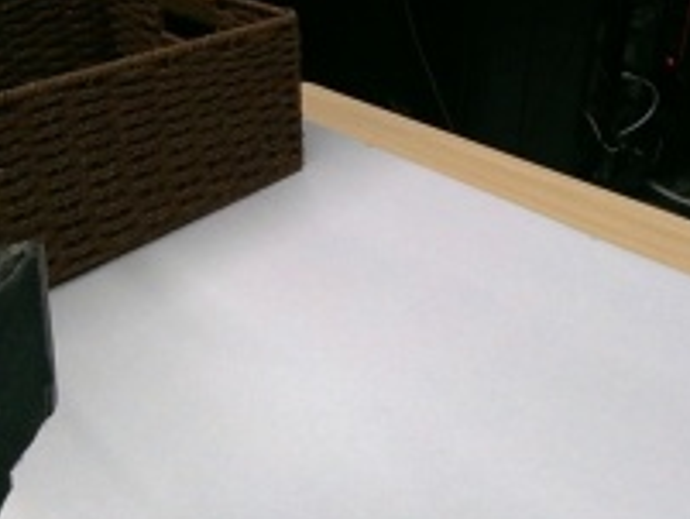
- Estimate the real-world distance between the basket @ (8, 156) and the surface at (564, 201). [centimetres]
Answer 'n/a' if you can't see it.
= 37.8
